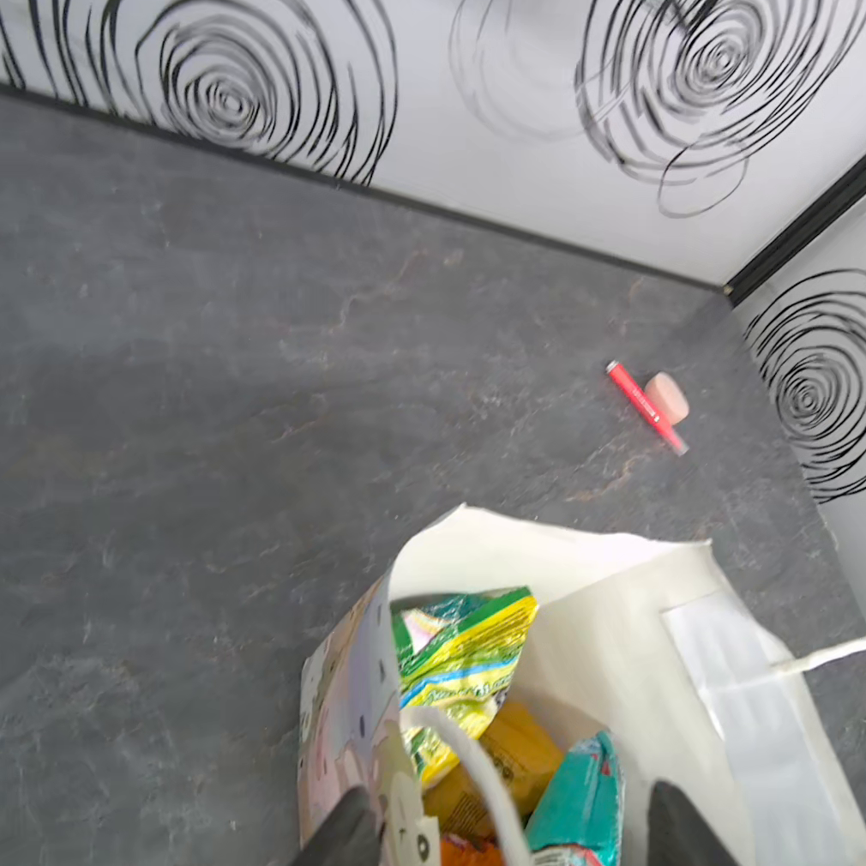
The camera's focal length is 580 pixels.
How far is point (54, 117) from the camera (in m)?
0.458
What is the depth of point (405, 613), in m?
0.292
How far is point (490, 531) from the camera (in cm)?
20.4
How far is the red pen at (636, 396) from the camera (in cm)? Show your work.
Real size ≈ 13.4 cm
Edges: (609, 363), (684, 452)
Size in pixels = √((684 - 609)² + (452 - 363)²) = 116 px
Distance = focal length × real size / size in pixels = 580 × 13.4 / 116 = 67.0 cm
